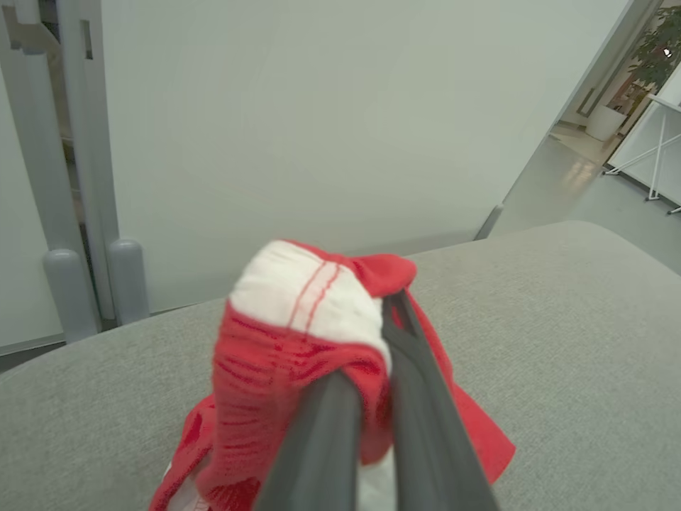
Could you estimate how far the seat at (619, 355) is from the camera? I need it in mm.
383 millimeters

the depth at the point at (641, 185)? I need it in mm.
2802 millimeters

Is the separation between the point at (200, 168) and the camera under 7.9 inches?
no

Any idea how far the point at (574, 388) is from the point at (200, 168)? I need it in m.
0.511 meters

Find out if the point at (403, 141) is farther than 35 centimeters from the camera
yes

